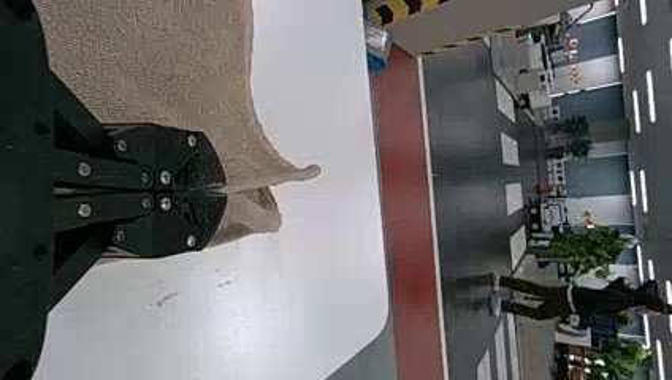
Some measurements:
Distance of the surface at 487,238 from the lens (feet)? 15.4 feet
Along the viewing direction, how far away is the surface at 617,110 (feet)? 39.0 feet
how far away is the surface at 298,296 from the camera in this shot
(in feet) 1.1 feet
